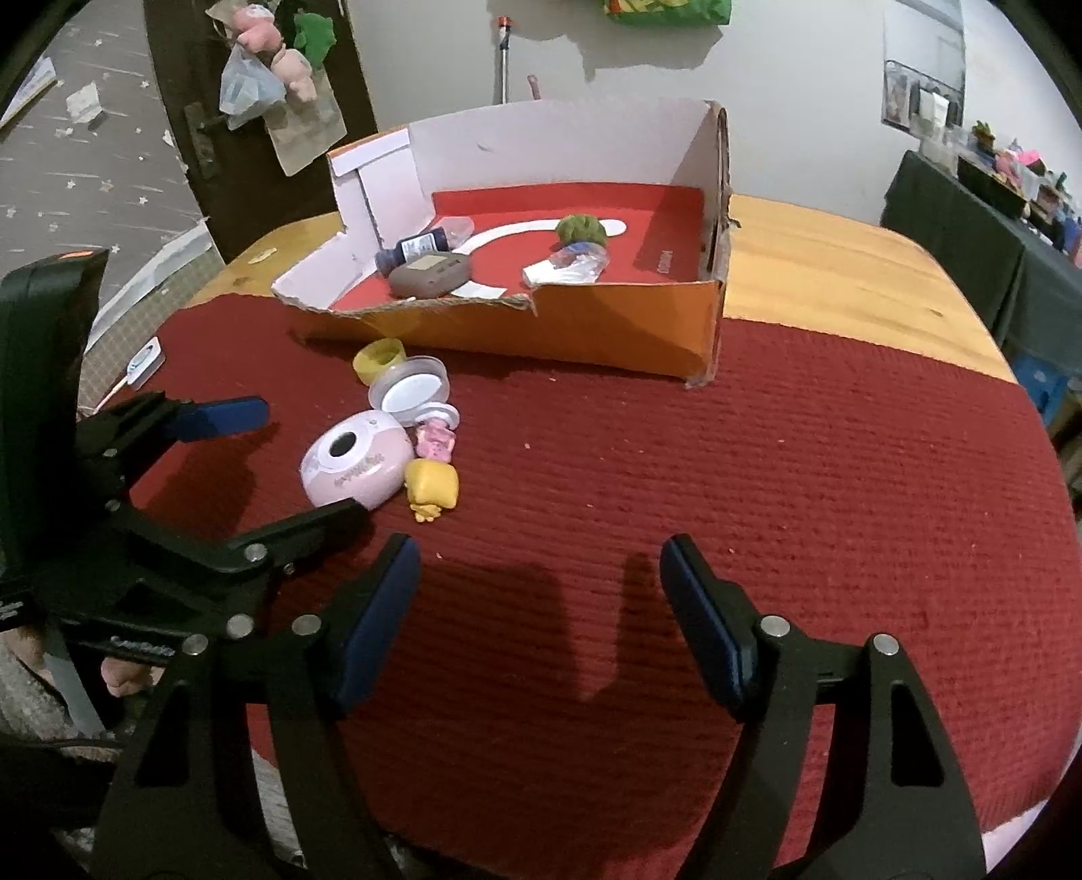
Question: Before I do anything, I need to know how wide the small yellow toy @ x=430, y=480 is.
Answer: 1.9 cm

